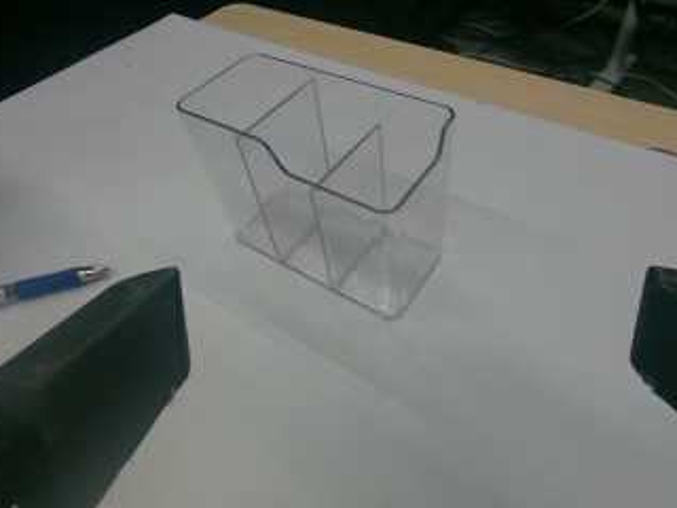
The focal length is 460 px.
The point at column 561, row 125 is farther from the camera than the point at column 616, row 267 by 8.8 centimetres.
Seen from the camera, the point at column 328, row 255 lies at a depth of 24.4 centimetres.
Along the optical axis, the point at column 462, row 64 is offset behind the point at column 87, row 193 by 9.8 centimetres.
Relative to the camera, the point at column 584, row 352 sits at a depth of 22.9 centimetres.
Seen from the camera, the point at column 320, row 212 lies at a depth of 21.7 centimetres.
